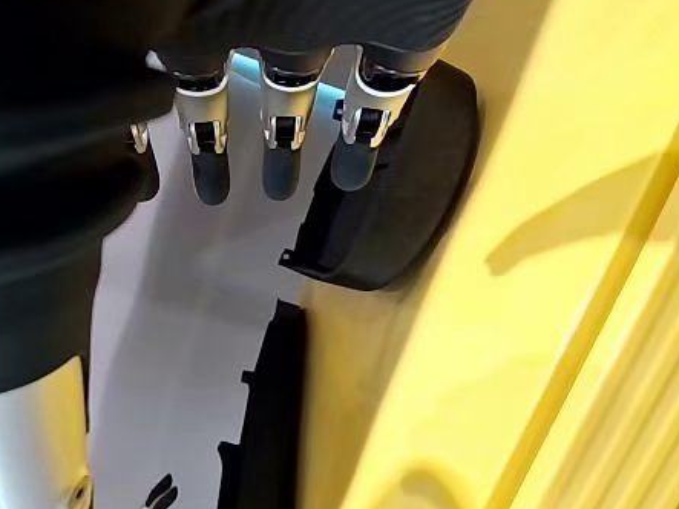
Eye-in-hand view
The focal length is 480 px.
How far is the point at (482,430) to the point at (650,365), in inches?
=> 2.3 in or so.
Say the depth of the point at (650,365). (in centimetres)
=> Somewhere near 14.1 cm.
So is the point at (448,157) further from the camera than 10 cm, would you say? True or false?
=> true
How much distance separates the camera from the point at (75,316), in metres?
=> Somewhere near 0.068 m.
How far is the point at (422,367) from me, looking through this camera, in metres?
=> The point at (422,367) sits about 0.245 m away.
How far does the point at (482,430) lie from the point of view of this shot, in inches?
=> That's 7.0 in.
